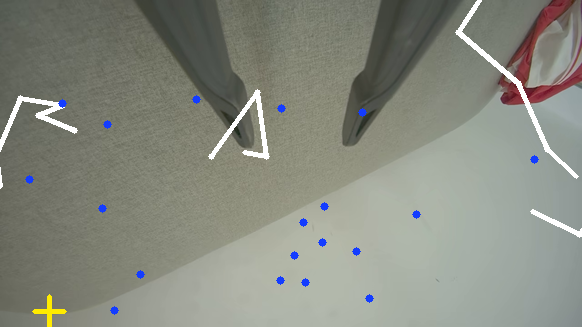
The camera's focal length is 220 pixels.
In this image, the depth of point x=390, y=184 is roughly 661 mm.
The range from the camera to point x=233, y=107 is 85 mm.
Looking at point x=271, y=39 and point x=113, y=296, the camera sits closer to point x=271, y=39.
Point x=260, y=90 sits 195 mm from the camera.
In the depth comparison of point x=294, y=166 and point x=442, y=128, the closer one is point x=294, y=166.
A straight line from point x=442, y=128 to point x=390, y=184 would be 232 mm long.
